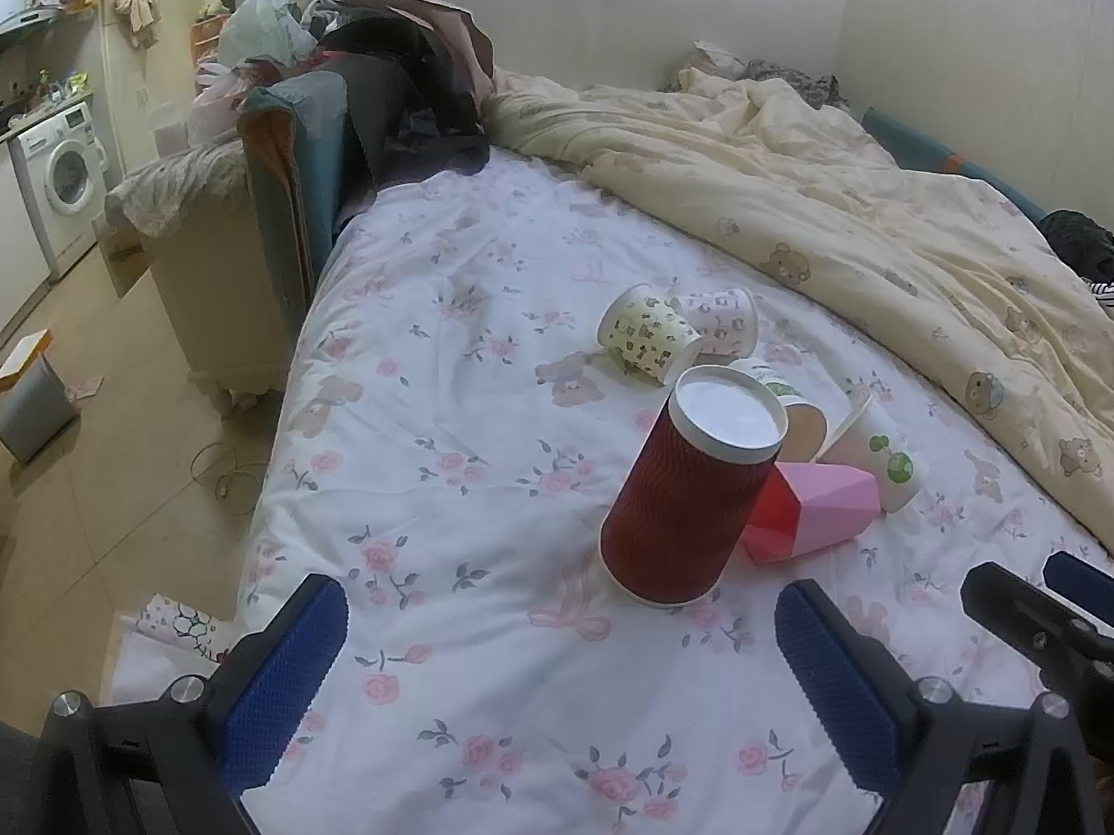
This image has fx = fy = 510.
> From this view, does the dark red ribbed cup at pixel x=677, y=518 appear narrower than 3.5 cm?
(1) No
(2) Yes
1
> If the dark red ribbed cup at pixel x=677, y=518 is the reference, is the pale pink printed cup at pixel x=723, y=315 farther from the camera or closer?
(1) farther
(2) closer
1
> quick one: in the image, would the pale pink printed cup at pixel x=723, y=315 go down or up to get to the dark red ribbed cup at pixel x=677, y=518?
(1) down
(2) up
1
